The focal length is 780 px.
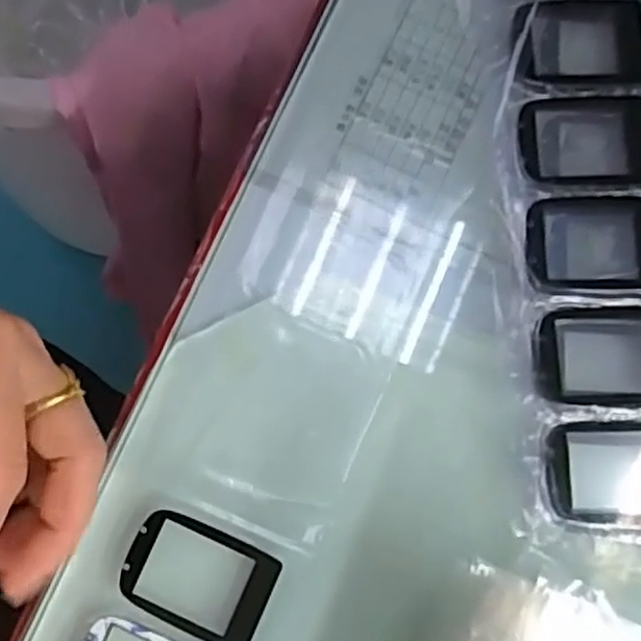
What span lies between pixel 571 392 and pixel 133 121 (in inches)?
13.22

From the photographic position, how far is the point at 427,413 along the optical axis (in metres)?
0.293

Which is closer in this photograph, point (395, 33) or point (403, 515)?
point (403, 515)

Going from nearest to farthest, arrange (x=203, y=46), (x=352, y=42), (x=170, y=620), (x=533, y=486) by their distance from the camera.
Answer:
(x=170, y=620), (x=533, y=486), (x=352, y=42), (x=203, y=46)

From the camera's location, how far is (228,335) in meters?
0.293

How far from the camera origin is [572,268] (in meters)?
0.310

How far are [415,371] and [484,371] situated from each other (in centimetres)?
2.5

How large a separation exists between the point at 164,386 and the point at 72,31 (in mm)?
798

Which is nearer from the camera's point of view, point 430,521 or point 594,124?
point 430,521

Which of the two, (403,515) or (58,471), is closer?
(58,471)

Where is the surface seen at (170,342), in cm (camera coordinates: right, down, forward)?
(-5.7, 0.8, 29.0)

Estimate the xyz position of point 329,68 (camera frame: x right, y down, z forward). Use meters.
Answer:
(0.003, -0.101, 0.320)

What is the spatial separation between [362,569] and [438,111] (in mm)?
181

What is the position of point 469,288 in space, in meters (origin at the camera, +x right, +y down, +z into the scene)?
(0.055, -0.012, 0.307)

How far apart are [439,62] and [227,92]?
0.748ft

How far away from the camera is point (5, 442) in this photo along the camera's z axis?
0.212 metres

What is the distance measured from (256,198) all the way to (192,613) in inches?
6.16

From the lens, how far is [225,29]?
53.4 centimetres

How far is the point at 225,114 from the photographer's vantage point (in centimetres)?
52.4

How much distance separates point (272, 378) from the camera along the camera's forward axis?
0.954 ft

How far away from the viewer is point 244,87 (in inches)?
20.49

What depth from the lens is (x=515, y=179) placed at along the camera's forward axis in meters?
0.315

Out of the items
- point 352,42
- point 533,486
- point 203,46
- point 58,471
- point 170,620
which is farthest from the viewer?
point 203,46
